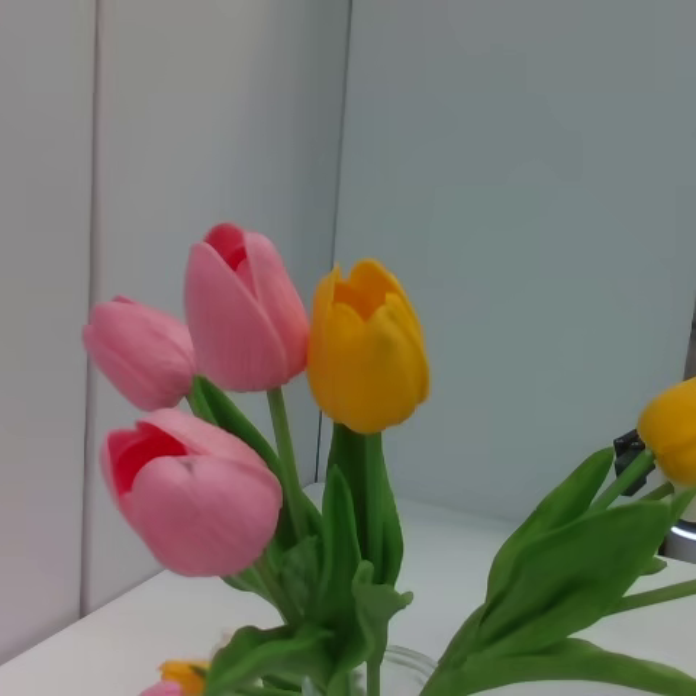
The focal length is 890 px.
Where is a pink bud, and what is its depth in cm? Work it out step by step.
Pixel: (138, 344)
Edge pixels: (110, 379), (172, 318)
Span in the image = sqrt((172 - 110)^2 + (379 - 318)^2) = 87 px
True span ≈ 3.0 cm
Distance from the camera = focal length * true span / span in the image = 890 * 3.0 / 87 = 30.7 cm
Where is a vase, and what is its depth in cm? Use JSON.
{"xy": [405, 667], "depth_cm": 35.2}
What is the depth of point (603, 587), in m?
0.294
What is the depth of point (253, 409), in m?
0.887
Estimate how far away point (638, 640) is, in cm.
75.5
